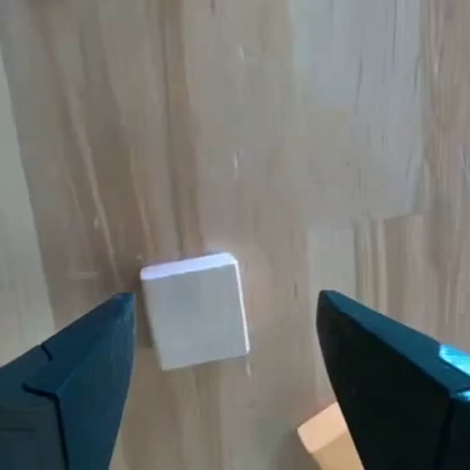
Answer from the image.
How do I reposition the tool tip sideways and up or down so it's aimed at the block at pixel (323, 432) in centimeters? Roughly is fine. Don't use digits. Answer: Four centimetres to the right, then six centimetres down
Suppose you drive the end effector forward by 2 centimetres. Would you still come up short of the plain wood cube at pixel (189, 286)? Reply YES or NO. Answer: YES
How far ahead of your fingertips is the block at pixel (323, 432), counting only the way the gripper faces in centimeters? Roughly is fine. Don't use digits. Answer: Two centimetres
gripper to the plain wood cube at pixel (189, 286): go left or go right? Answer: Left
